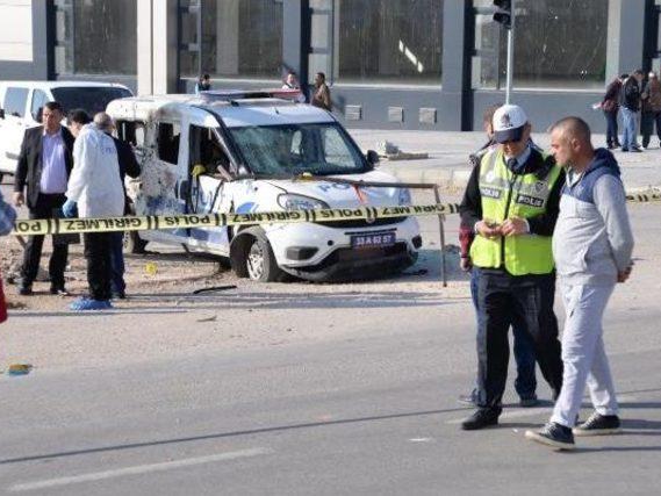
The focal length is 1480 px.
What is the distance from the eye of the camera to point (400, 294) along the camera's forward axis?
13.8 meters

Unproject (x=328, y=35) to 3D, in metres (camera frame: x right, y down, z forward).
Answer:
(-0.06, -5.30, 36.75)

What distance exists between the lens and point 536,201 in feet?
27.5

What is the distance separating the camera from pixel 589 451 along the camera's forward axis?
805cm

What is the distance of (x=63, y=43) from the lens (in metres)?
41.1

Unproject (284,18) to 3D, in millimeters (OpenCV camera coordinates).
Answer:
(-1165, -5769, 37012)

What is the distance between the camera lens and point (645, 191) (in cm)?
2271

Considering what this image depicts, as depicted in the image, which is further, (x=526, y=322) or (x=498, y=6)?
(x=498, y=6)

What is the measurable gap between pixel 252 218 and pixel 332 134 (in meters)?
2.36

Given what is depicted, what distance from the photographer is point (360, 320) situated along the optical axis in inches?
489

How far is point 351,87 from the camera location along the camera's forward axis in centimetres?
3618

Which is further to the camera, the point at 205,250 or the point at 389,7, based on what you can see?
the point at 389,7

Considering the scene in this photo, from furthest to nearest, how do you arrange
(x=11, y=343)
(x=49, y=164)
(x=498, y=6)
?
(x=498, y=6) > (x=49, y=164) > (x=11, y=343)

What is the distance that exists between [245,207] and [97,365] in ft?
13.8

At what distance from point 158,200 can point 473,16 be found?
2011 centimetres

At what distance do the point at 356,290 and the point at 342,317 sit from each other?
1.62 meters

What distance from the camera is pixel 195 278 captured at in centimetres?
1536

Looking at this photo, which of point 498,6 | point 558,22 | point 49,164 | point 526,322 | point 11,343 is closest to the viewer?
point 526,322

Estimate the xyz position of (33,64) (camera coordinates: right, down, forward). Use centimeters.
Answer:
(-831, -513, 4130)

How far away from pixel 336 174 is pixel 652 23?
64.3 feet

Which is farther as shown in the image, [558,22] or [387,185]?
[558,22]

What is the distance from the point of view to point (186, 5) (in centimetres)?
3885

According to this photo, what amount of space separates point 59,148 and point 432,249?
5.03 m
